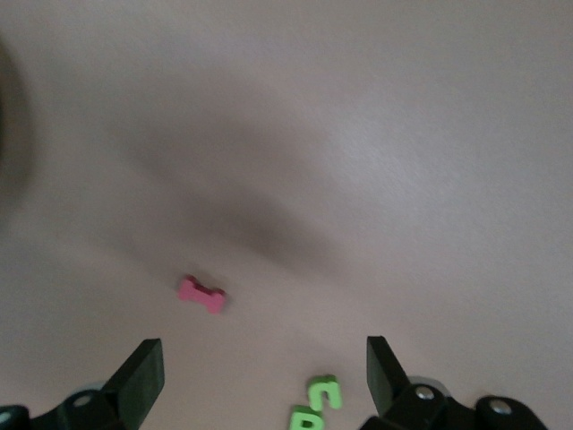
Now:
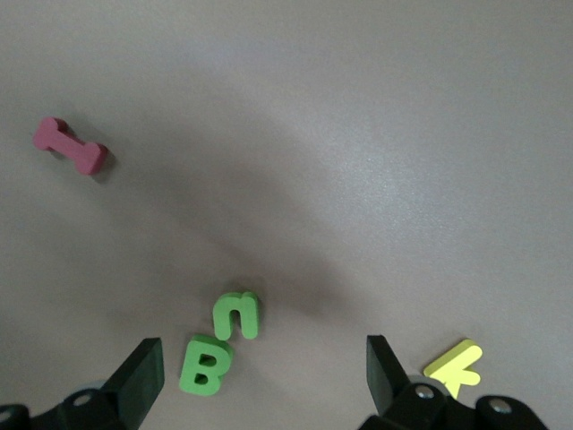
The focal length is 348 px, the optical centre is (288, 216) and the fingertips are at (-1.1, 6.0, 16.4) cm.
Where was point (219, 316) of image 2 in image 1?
[313, 395]
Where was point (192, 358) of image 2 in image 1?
[295, 423]
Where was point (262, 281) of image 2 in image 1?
[340, 368]
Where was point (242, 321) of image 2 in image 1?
[329, 397]
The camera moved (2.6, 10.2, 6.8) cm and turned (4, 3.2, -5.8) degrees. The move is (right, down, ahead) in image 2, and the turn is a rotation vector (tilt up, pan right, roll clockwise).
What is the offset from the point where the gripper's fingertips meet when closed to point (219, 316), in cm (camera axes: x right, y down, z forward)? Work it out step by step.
In image 1: (313, 395)
Lens distortion: small
Without the rotation = (313, 395) rotated by (-4, -3.2, 5.8) degrees = (274, 427)
Parallax in y = 427 − 316 = 111 px
Pixels from centre = 427 − 216 = 211 px
Depth = (focal length × move down − pixels from centre × move ahead) / parallax = (348 × 10.2 − 211 × 6.8) / 111 = (3549.6 − 1434.8) / 111 = 2114.8 / 111 = 19.1 cm
Right of the camera = (x − centre x) × depth / focal length = (219 − 288) × 19.1 / 348 = -3.8 cm
Down from the camera = (y − centre y) × depth / focal length = (316 − 216) × 19.1 / 348 = 5.5 cm
From the fingertips = (right, down, depth) − fingertips = (-3.8, 5.5, 19.1) − (-1.1, 6.0, 16.4) = (-2.7, -0.5, 2.7) cm
Would the fingertips close on that exact spot? no
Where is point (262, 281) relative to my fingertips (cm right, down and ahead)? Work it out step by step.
In image 1: (340, 368)
Lens distortion: small
Without the rotation = (340, 368) rotated by (-4, -3.2, 5.8) degrees = (304, 401)
Parallax in y = 401 − 281 = 120 px
Pixels from centre = 401 − 216 = 185 px
Depth = (focal length × move down − pixels from centre × move ahead) / parallax = (348 × 10.2 − 185 × 6.8) / 120 = (3549.6 − 1258) / 120 = 2291.6 / 120 = 19.1 cm
Right of the camera = (x − centre x) × depth / focal length = (262 − 288) × 19.1 / 348 = -1.4 cm
Down from the camera = (y − centre y) × depth / focal length = (281 − 216) × 19.1 / 348 = 3.6 cm
From the fingertips = (right, down, depth) − fingertips = (-1.4, 3.6, 19.1) − (-1.1, 6.0, 16.4) = (-0.3, -2.4, 2.7) cm
Would the fingertips close on that exact spot? no
